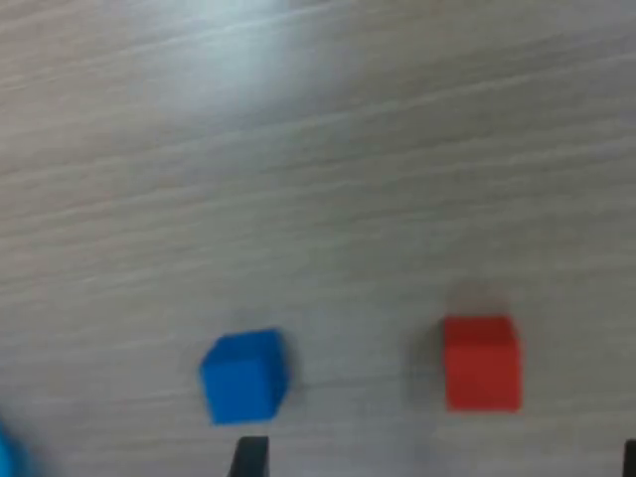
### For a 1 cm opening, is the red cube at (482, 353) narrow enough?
no

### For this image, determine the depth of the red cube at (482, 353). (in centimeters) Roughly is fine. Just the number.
21

